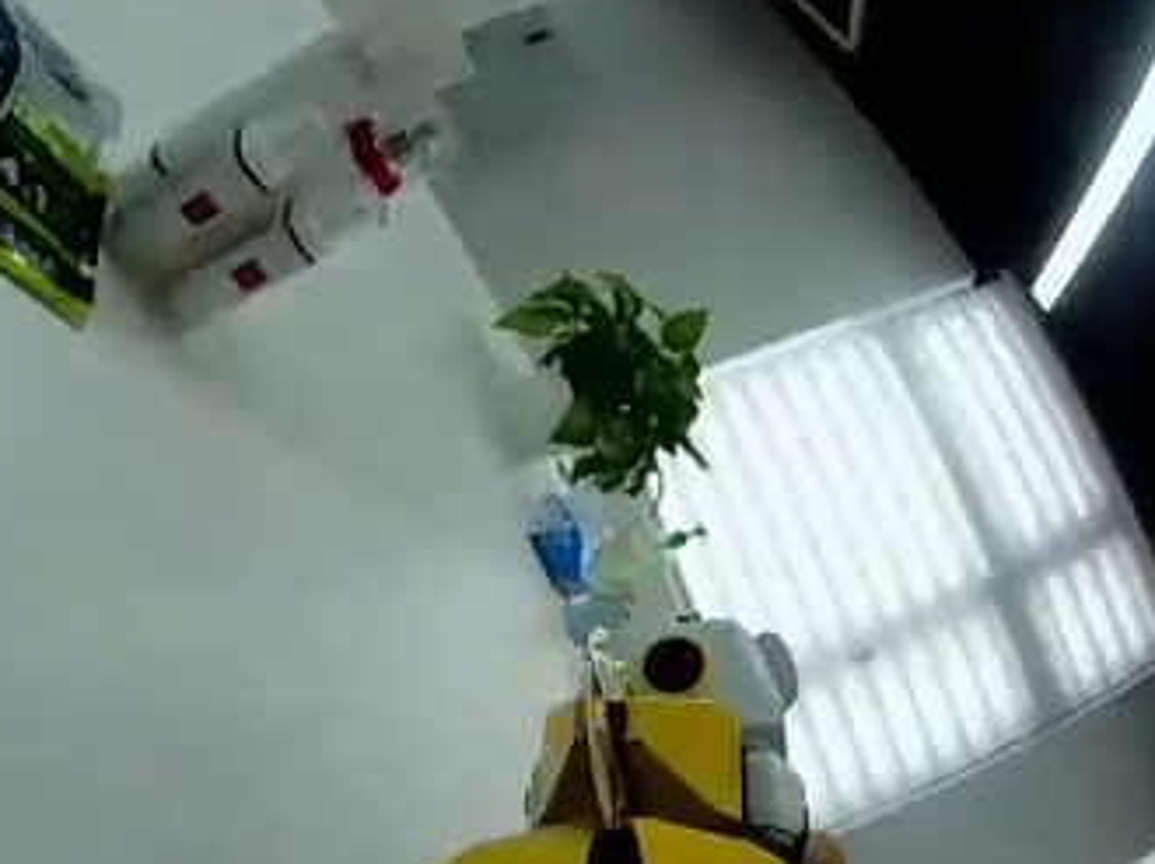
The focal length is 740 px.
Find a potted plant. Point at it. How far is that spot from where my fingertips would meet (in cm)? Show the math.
Where the fingertips would meet: at (591, 768), depth ≈ 12.4 cm
Potted plant: at (624, 358), depth ≈ 112.8 cm
Forward = object depth - fingertip depth = 112.8 - 12.4 = 100.4 cm
Right of the fingertips ≈ 3.1 cm
Down from the fingertips ≈ -24.3 cm
Straight-line distance = √(forward² + right² + down²) = √(100.4² + 3.1² + (-24.3)²) = 103.3 cm
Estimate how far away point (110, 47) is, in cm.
29.4
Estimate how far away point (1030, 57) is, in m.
2.124
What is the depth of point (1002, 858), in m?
2.085
